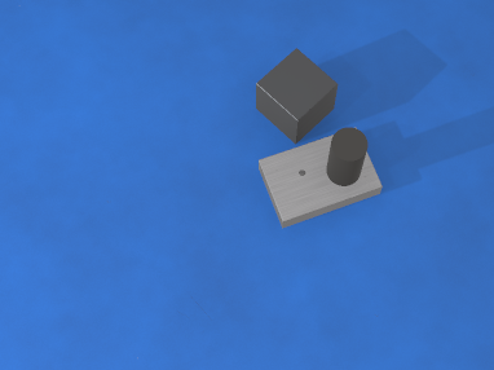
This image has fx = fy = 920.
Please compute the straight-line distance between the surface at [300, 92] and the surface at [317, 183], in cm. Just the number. 5.8
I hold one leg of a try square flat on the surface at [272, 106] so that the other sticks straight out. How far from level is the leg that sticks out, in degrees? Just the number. 1
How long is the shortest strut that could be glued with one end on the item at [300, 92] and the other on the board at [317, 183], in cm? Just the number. 0.7
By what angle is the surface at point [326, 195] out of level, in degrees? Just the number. 0
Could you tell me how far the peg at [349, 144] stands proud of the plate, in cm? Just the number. 4.1
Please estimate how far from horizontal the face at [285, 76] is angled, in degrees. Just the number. 0
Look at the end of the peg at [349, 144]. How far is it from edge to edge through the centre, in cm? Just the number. 2.2
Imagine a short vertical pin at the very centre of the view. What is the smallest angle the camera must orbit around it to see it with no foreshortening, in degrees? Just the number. 69
